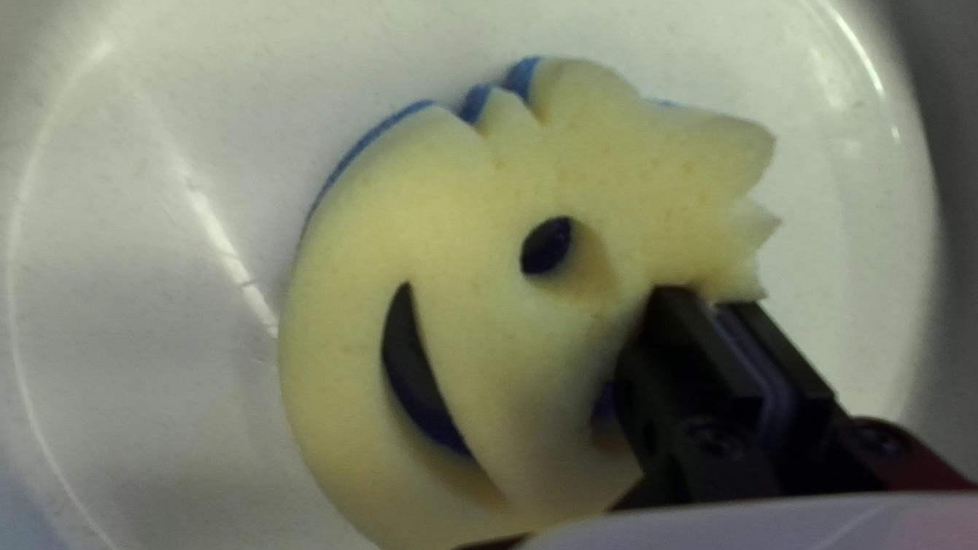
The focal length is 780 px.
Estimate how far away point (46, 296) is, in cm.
18.1
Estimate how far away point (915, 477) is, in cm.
10.4
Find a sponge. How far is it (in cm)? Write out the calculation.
Location: (340, 363)
Edges: (352, 523), (643, 97)
Size in pixels = sqrt((643 - 352)**2 + (523 - 97)**2) = 516 px
Physical size ~ 10.3 cm
Depth = focal length * physical size / size in pixels = 780 * 10.3 / 516 = 15.6 cm
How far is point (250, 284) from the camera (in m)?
0.18
